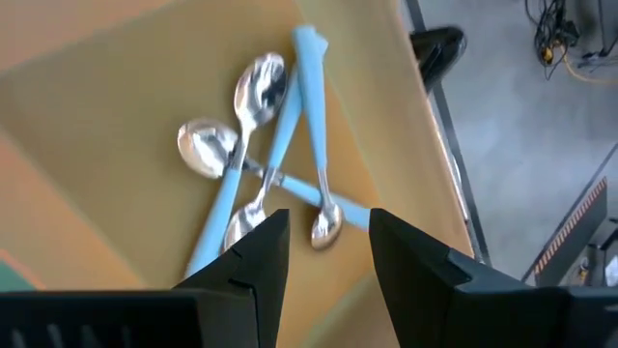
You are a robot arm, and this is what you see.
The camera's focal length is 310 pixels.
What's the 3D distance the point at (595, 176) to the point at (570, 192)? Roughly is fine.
50 cm
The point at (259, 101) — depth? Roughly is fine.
18 cm
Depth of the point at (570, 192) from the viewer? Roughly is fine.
264 cm
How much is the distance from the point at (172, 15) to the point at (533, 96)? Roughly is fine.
256 cm
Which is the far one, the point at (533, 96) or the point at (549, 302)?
the point at (533, 96)
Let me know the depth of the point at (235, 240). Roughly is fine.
18 cm
